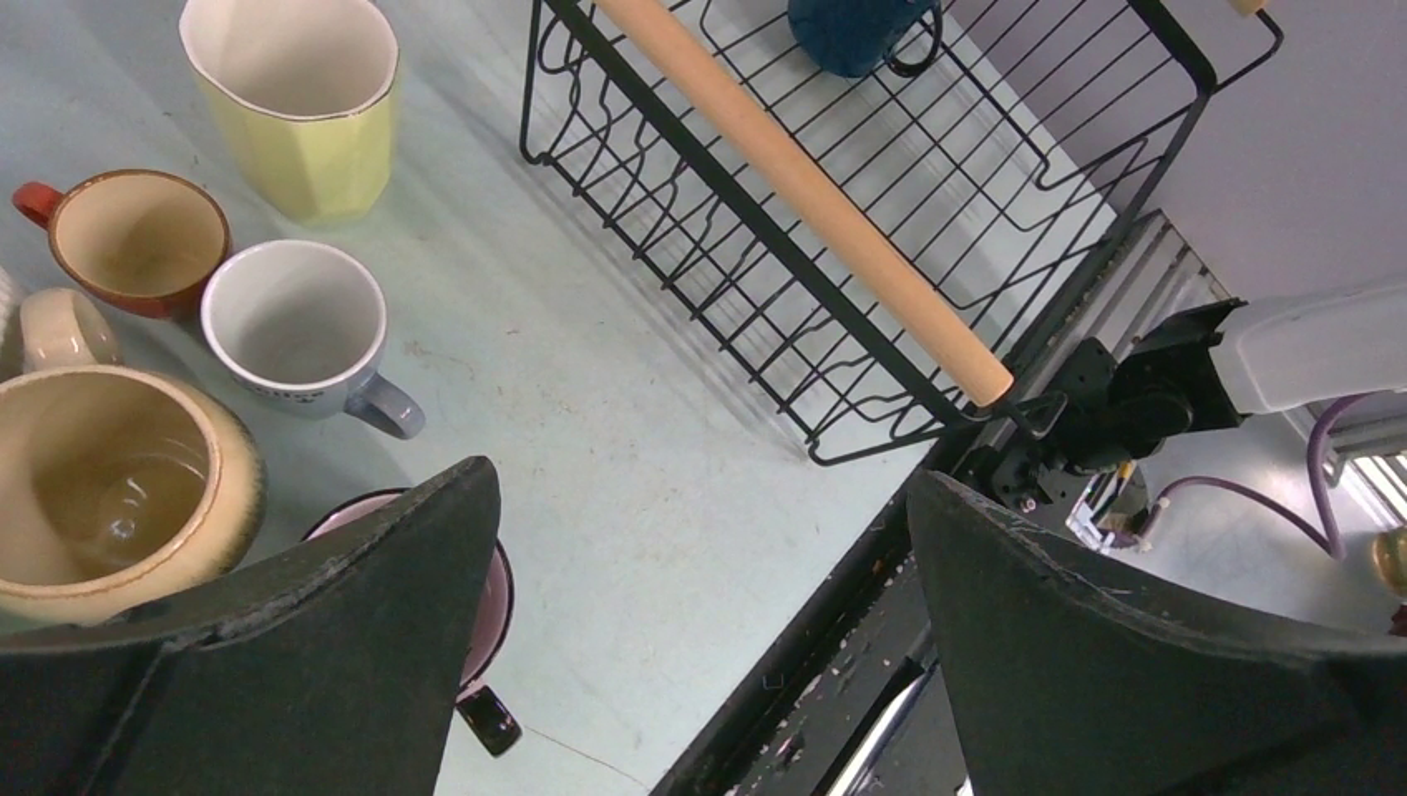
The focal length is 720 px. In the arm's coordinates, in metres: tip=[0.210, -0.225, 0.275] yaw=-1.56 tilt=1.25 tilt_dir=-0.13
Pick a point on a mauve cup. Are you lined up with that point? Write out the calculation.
Mauve cup: at (485, 713)
Going straight down, the gripper lands at: (518, 590)
Gap right in the image: about -0.020 m
Gap up in the image: about -0.056 m
Image right, in the arm's axes = (cos(yaw), sin(yaw)) = (cos(-1.56), sin(-1.56)) = (0.011, -1.000)
Image up, in the arm's axes = (-sin(yaw), cos(yaw)) = (1.000, 0.011)
Move = gap right * image right + gap up * image up = -0.020 * (0.011, -1.000) + (-0.056) * (1.000, 0.011) = (-0.056, 0.019) m
New position = tip + move = (0.210, -0.225) + (-0.056, 0.019) = (0.154, -0.206) m
Length of the move = sqrt((-0.056)^2 + 0.019^2) = 0.059 m
Lined up (within 0.02 m)? 0.059 >= 0.02, so no
